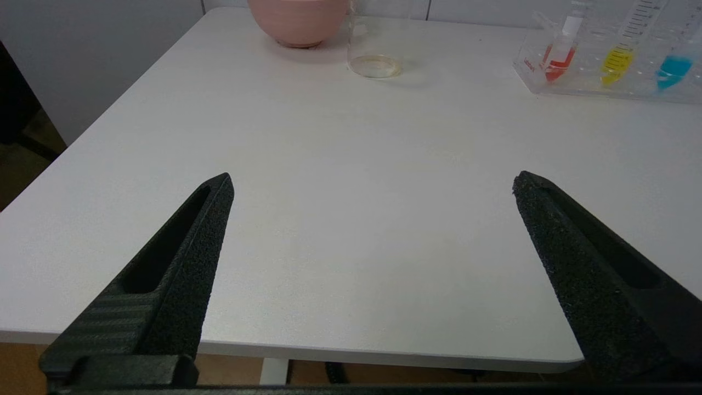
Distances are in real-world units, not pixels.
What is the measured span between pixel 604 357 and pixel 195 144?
0.34m

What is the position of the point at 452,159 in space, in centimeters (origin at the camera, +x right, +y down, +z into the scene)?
(10.1, -3.4, 34.1)

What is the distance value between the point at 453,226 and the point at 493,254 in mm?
36

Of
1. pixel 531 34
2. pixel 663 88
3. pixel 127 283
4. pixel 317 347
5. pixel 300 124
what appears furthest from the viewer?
pixel 531 34

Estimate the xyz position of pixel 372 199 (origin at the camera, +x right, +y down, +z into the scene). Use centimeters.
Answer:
(2.1, 0.4, 29.7)

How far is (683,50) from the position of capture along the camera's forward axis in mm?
429

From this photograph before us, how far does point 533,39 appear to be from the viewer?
529mm

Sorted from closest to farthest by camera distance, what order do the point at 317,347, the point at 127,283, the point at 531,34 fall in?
1. the point at 127,283
2. the point at 317,347
3. the point at 531,34

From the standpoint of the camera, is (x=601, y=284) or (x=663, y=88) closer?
(x=601, y=284)

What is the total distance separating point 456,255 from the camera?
25.9 centimetres

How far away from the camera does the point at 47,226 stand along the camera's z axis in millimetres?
261

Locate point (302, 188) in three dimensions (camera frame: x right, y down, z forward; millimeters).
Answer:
(-38, -5, 302)

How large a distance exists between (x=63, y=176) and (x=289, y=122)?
0.20 meters

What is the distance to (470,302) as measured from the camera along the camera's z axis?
0.759ft

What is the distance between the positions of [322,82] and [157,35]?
0.44m

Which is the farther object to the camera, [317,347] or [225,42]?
[225,42]

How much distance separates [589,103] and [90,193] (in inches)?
21.20

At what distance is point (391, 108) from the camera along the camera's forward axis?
0.40 meters

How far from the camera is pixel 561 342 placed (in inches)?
8.40

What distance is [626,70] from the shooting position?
44.0 cm

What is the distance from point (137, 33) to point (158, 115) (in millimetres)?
425

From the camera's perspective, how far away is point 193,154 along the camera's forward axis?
0.33m

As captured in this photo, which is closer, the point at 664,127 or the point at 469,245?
the point at 469,245
